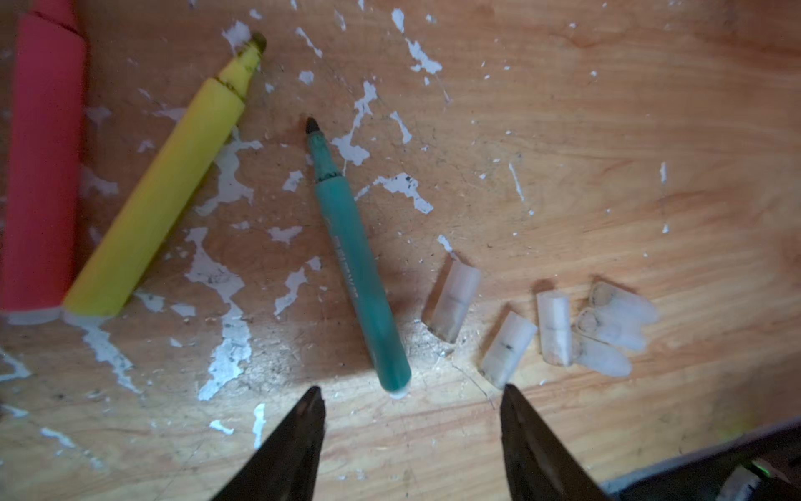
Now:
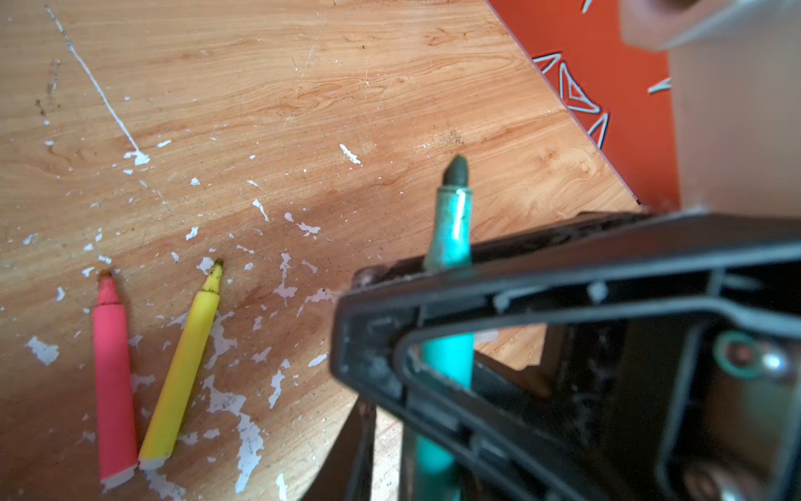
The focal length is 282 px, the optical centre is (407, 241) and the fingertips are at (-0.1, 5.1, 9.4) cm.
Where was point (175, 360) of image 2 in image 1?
[146, 178]
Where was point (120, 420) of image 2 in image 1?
[44, 231]
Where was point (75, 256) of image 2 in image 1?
out of view
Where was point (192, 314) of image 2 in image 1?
[191, 112]
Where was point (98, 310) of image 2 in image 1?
[26, 20]
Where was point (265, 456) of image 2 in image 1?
[247, 373]
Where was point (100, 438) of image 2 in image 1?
[6, 243]
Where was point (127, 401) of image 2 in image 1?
[65, 203]
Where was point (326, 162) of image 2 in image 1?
out of view
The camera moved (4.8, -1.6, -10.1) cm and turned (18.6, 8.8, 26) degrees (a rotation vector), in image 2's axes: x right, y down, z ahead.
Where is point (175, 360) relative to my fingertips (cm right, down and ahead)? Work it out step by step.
Same point in image 1: (146, 178)
Lens distortion: small
With the camera's turn undone = (146, 178) rotated by (-18.6, -8.8, -26) degrees = (55, 427)
Disparity in x = 55 - 175 = -120 px
Pixels from centre = 55 - 407 = -352 px
Depth = (focal length * move right - pixels from centre * move ahead) / disparity = (282 * 4.8 - (-352) * (-10.1)) / (-120) = (1353.6 - 3555.2) / (-120) = -2201.6 / (-120) = 18.3 cm
Right of the camera ~ -15.2 cm
Down from the camera ~ 7.3 cm
Offset = (right, down, depth) - fingertips = (-15.2, 7.3, 18.3) - (-0.1, 5.1, 9.4) = (-15.1, 2.2, 8.9) cm
Between the fingers? no
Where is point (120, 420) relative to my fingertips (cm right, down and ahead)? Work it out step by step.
Same point in image 1: (44, 231)
Lens distortion: small
With the camera's turn undone = (44, 231) rotated by (-18.6, -8.8, -26) degrees = (-114, 592)
Disparity in x = -114 - 120 = -234 px
Pixels from centre = -114 - 407 = -521 px
Depth = (focal length * move right - pixels from centre * move ahead) / disparity = (282 * 4.8 - (-521) * (-10.1)) / (-234) = (1353.6 - 5262.1) / (-234) = -3908.5 / (-234) = 16.7 cm
Right of the camera ~ -17.1 cm
Down from the camera ~ 10.0 cm
Offset = (right, down, depth) - fingertips = (-17.1, 10.0, 16.7) - (-0.1, 5.1, 9.4) = (-17.0, 4.9, 7.3) cm
Between the fingers? no
